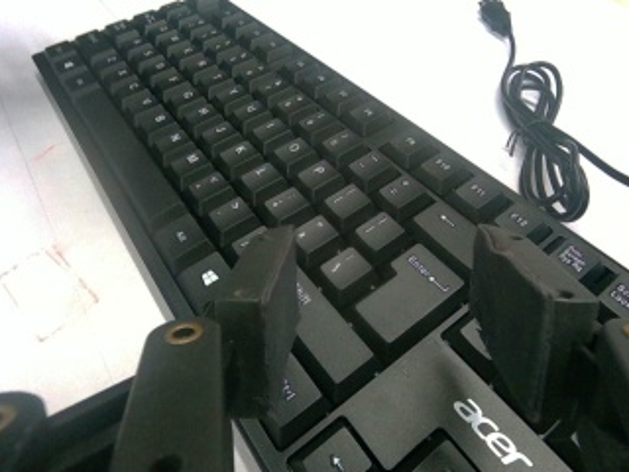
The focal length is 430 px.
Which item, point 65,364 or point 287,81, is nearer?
point 65,364

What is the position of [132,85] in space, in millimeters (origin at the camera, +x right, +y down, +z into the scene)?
(-95, -79, 232)

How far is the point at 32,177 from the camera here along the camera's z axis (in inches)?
8.75

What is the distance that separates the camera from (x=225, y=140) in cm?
19.4

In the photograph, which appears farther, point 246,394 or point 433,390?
point 433,390

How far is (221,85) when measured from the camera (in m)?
0.22

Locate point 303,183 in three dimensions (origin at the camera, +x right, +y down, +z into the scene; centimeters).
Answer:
(-0.4, -2.1, 17.1)

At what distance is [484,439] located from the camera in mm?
109

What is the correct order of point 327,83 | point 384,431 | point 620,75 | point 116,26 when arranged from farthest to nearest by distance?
1. point 116,26
2. point 620,75
3. point 327,83
4. point 384,431

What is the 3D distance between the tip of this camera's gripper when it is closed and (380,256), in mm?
36

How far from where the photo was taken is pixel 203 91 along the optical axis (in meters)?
0.23

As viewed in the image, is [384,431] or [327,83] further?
[327,83]

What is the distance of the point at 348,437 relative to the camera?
0.11 m

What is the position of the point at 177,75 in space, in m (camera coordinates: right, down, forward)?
(-0.073, -0.086, 0.235)

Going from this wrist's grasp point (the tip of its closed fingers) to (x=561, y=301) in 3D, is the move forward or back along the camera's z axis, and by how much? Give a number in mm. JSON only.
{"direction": "back", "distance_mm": 46}

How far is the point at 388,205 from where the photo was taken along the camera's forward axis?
16.0cm

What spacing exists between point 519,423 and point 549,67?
19.8 cm

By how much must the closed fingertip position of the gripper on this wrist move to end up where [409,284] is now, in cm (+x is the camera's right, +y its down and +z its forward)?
(1.3, 0.9, 2.5)

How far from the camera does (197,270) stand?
152 mm

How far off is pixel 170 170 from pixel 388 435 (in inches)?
5.45

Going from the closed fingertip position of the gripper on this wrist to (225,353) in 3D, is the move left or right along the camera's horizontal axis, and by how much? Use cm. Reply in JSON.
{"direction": "left", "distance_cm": 3.2}

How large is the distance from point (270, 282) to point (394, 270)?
2.75 inches

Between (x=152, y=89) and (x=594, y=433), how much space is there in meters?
0.24

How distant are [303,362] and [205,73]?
0.17m

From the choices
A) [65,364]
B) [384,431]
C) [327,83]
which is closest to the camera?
[384,431]

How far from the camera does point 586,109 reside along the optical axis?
0.724ft

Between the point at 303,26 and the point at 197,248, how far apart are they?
0.705 feet
